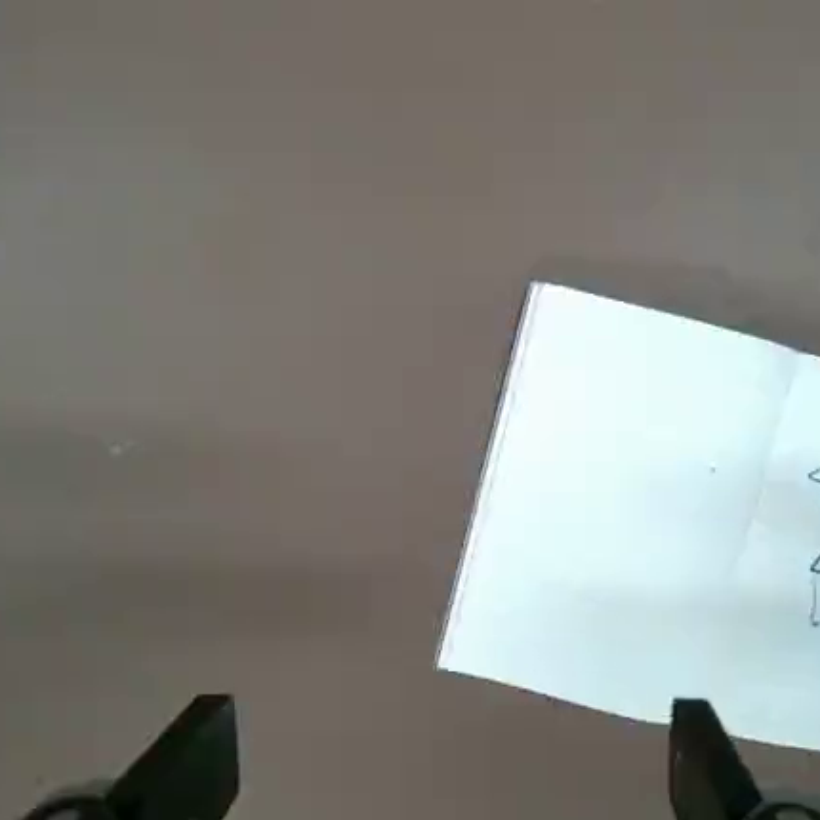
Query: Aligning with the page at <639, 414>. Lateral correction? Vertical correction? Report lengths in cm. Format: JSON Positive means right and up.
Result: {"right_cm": 7.7, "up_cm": 4.9}
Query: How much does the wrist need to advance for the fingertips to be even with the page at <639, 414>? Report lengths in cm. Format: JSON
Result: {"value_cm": 23.2}
